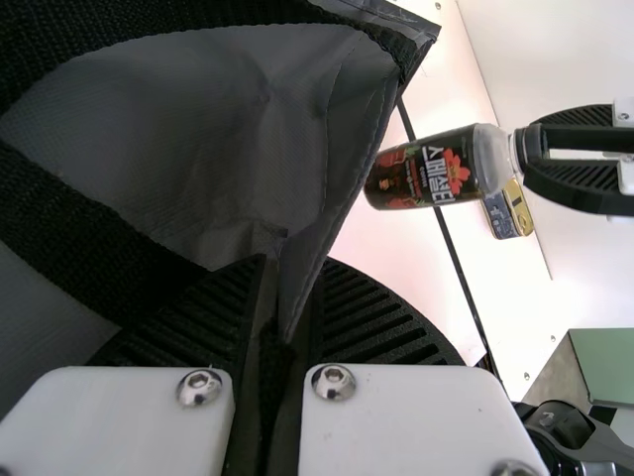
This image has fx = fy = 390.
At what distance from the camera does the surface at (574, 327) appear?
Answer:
That's 78.6 cm.
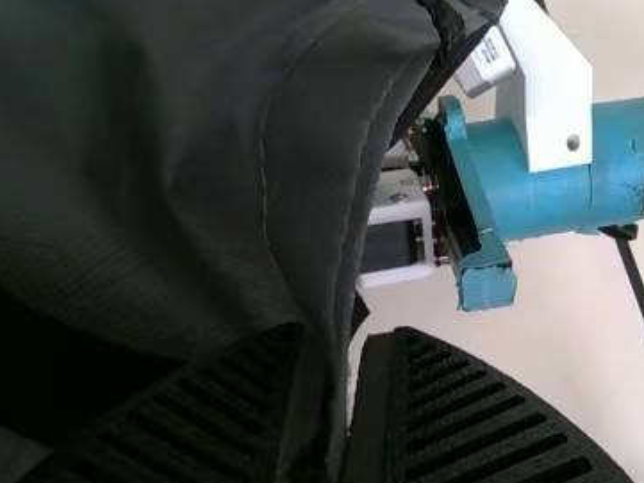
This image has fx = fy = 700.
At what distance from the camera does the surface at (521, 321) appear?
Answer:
That's 46.5 cm.
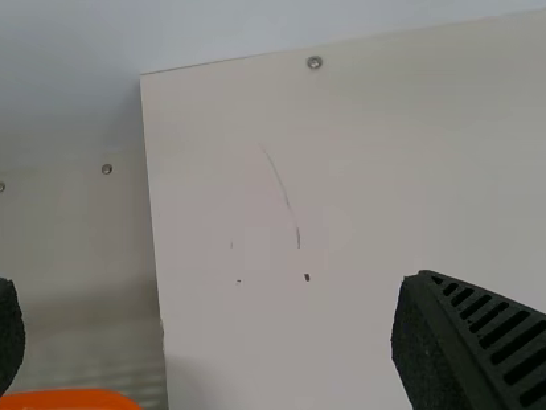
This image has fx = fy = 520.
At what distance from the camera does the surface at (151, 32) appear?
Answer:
That's 46.0 cm.
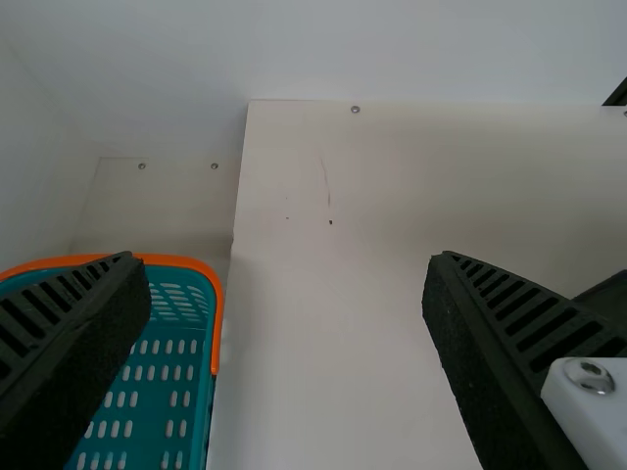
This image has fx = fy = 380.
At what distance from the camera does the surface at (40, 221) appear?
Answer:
That's 60.5 cm.
